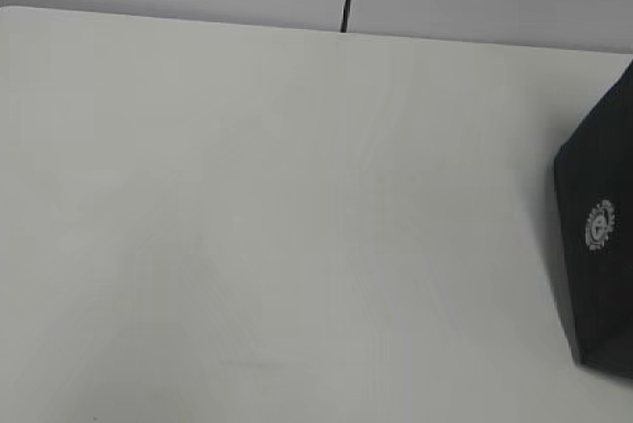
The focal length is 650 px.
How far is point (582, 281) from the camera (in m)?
0.454
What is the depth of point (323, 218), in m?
0.520
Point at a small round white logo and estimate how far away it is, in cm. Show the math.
Position in the image: (602, 215)
Edges: (596, 250), (603, 200)
Apparent size = sqrt((603 - 596)**2 + (250 - 200)**2) = 50 px
Actual size ~ 3.5 cm
Depth = focal length * actual size / apparent size = 650 * 3.5 / 50 = 45.5 cm
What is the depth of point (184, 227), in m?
0.504
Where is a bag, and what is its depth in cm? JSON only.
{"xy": [620, 165], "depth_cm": 45.0}
